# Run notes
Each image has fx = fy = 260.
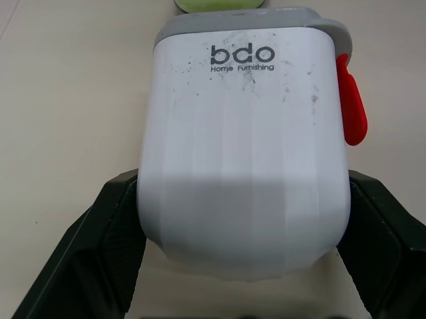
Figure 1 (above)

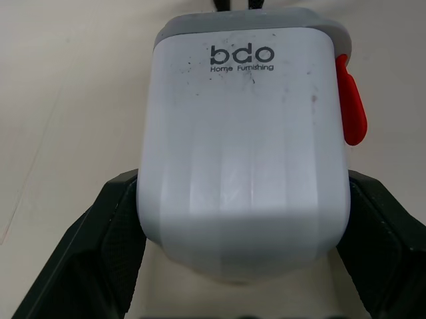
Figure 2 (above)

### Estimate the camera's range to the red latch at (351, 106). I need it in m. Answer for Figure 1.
Around 0.088 m.

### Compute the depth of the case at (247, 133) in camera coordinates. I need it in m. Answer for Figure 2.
Roughly 0.069 m from the viewpoint.

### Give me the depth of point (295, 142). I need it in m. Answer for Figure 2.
Approximately 0.067 m.

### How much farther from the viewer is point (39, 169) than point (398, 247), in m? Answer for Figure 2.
0.109 m, approximately.

